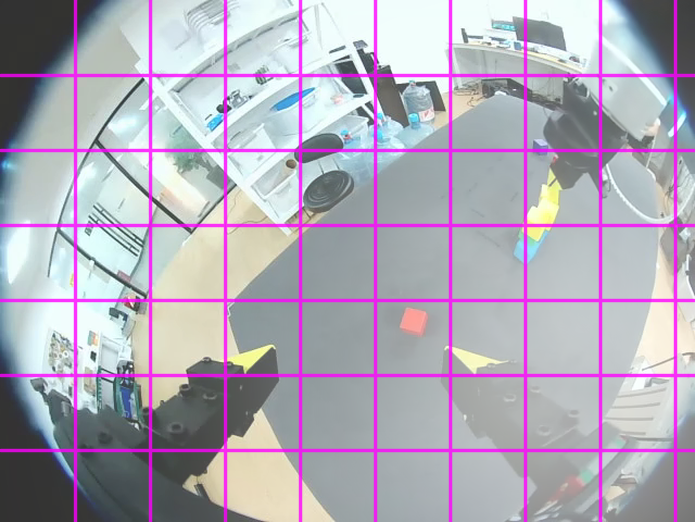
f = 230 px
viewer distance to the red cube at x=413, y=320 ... 0.301 meters
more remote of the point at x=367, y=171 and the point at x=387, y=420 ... The point at x=367, y=171
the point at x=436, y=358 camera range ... 0.290 meters
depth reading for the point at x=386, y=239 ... 0.421 meters
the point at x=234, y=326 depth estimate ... 0.460 meters
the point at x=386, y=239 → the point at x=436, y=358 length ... 0.229 meters
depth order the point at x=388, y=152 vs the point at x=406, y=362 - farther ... The point at x=388, y=152
